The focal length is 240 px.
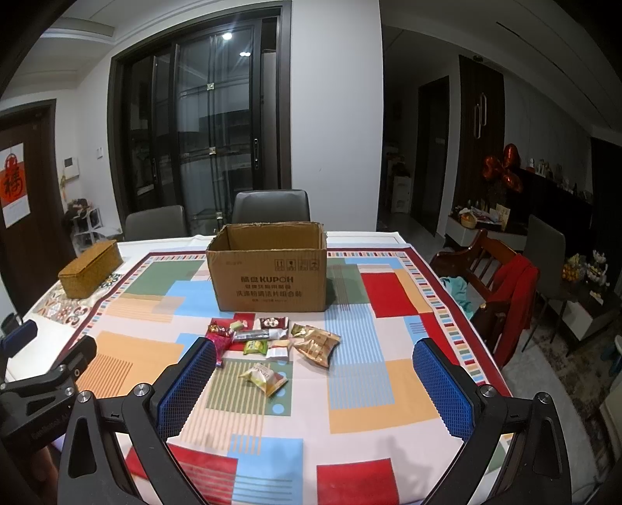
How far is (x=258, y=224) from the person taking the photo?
21.54 inches

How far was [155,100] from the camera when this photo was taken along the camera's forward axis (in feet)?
4.04

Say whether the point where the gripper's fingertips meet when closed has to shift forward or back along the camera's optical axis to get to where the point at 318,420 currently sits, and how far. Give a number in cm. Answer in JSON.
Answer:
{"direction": "forward", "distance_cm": 16.2}

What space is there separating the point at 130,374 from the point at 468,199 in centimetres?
298.3

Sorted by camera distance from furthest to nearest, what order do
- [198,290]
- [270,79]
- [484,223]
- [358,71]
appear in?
[484,223] → [270,79] → [358,71] → [198,290]

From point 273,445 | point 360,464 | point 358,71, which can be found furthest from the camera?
point 358,71

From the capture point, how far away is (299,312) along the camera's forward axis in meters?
0.50

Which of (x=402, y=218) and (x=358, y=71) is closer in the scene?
(x=358, y=71)

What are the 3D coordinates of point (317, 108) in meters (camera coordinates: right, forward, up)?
(0.014, 1.257, 0.990)

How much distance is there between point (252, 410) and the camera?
30.1 cm

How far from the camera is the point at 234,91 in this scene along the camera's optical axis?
1.26 meters

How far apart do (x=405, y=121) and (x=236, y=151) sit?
3.04 meters

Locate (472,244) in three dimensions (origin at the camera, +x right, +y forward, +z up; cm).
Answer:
(64.5, 82.2, 9.5)

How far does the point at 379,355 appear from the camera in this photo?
0.40 meters

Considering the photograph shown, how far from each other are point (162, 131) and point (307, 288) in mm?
1864

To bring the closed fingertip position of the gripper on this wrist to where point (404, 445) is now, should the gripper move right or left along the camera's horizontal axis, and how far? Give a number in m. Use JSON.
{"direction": "right", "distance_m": 0.122}

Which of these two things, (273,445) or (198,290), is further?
(198,290)

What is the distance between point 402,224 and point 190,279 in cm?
307.9

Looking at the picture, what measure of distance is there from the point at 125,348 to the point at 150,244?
0.63 meters

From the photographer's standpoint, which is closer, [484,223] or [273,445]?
[273,445]

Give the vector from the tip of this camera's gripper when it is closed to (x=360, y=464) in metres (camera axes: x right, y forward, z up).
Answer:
(0.057, 0.098, -0.217)

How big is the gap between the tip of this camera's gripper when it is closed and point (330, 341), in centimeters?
28.8

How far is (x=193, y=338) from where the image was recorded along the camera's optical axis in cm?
42.0

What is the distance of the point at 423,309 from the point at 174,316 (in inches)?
22.28

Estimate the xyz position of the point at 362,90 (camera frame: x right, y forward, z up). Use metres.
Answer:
(0.303, 1.188, 1.114)

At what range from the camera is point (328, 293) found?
563 millimetres

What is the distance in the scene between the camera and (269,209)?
3.656ft
